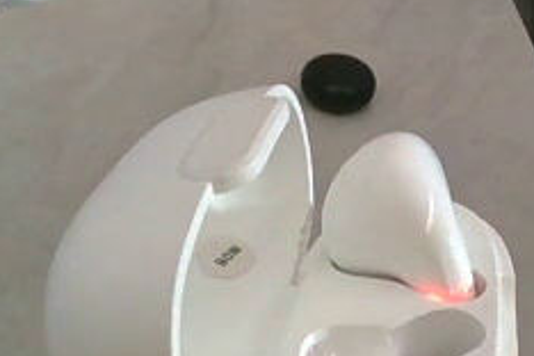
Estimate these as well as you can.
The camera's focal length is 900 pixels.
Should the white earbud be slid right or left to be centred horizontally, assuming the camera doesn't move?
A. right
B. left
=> B.
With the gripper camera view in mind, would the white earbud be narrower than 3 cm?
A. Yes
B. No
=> A.
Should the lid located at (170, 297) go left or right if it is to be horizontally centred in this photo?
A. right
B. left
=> A.
